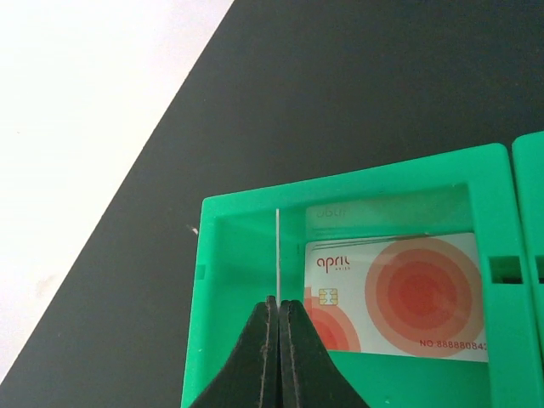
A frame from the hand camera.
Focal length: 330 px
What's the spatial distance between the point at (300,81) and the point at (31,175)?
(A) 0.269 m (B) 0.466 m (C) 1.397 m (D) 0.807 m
(A)
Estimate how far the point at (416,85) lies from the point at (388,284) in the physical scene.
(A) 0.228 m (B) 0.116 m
(B)
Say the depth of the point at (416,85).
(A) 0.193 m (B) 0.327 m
(A)
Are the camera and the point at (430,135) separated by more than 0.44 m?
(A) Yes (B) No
(B)
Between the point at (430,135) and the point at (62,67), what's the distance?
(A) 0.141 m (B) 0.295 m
(B)
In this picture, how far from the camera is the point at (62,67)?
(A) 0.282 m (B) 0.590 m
(A)
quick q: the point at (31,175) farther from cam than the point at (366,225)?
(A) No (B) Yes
(B)
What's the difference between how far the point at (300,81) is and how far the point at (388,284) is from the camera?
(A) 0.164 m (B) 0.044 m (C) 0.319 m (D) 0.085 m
(D)
